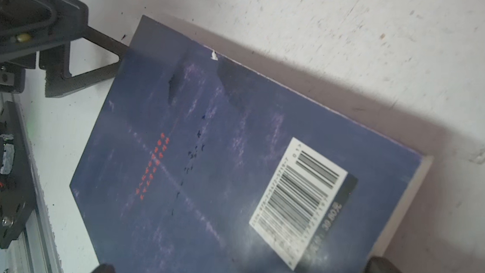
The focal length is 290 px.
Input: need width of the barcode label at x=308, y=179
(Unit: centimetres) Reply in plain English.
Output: Width-wise, the barcode label at x=308, y=179 comes in at 2.3 cm.
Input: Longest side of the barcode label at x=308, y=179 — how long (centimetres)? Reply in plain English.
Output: The span of the barcode label at x=308, y=179 along its longest direction is 3.8 cm.
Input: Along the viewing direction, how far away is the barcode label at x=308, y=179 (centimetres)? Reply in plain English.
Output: The barcode label at x=308, y=179 has a depth from the camera of 10.8 cm.
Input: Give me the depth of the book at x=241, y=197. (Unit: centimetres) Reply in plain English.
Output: The distance between the camera and the book at x=241, y=197 comes out to 12.5 cm.
